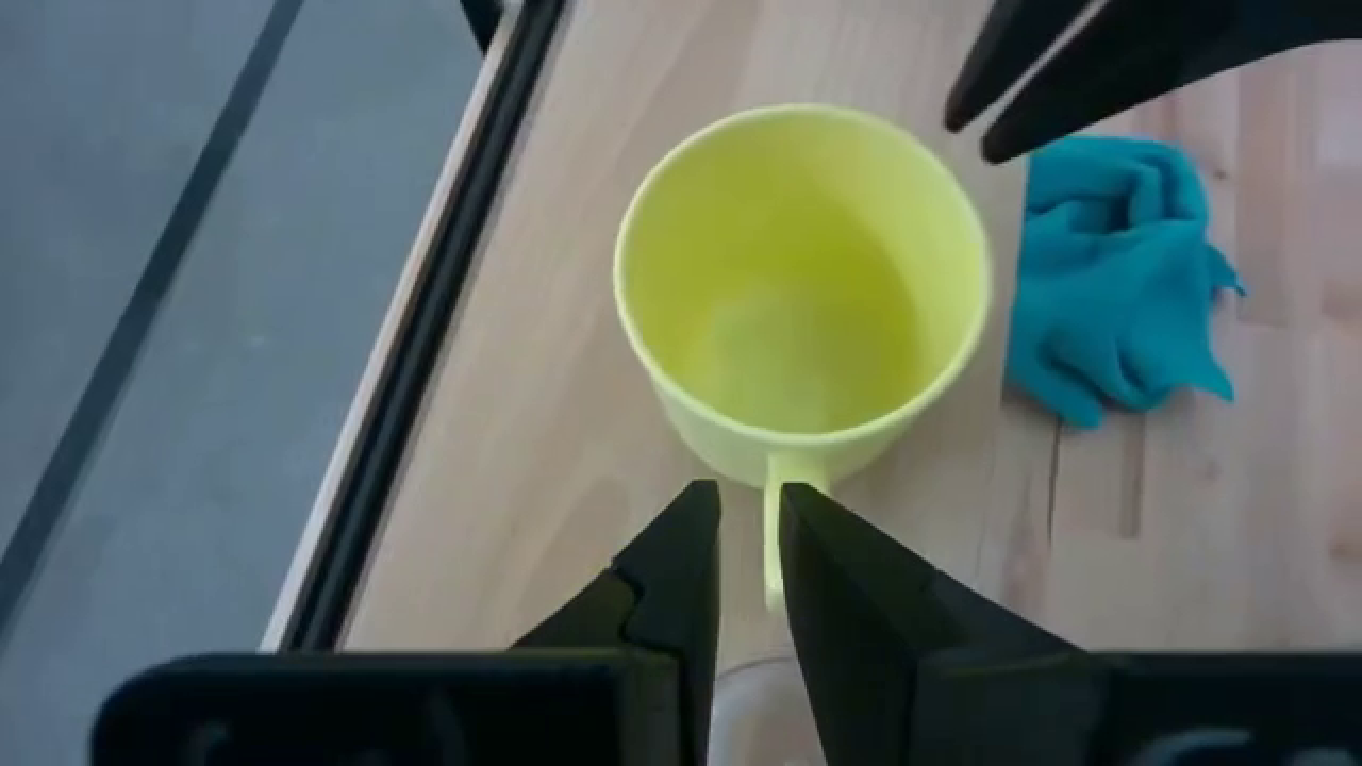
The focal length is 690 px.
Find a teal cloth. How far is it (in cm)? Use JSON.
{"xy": [1122, 273], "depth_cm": 33.3}
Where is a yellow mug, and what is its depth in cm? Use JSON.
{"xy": [805, 269], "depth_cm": 20.8}
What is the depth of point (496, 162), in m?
0.44
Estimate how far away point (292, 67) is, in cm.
156.9
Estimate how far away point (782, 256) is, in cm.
20.6
